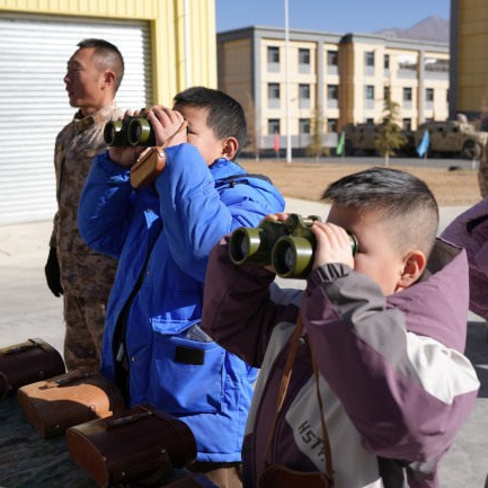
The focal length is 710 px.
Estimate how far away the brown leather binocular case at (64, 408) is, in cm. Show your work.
Edge pixels: (24, 417), (115, 386)
Physical size ≈ 27.0 cm
Apparent size = √((115 - 24)² + (417 - 386)²) = 96 px
Distance = focal length × physical size / apparent size = 710 × 27.0 / 96 = 199.7 cm
